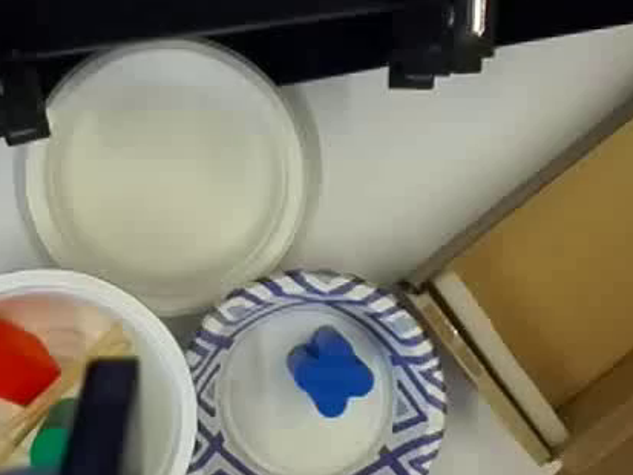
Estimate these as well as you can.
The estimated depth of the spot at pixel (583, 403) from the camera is 0.658m.
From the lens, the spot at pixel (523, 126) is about 0.657m away.
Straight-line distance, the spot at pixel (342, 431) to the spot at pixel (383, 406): 0.028m.
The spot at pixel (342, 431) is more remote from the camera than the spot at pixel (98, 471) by 0.532m.
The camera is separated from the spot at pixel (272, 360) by 0.648m.
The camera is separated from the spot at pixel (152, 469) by 0.590m.
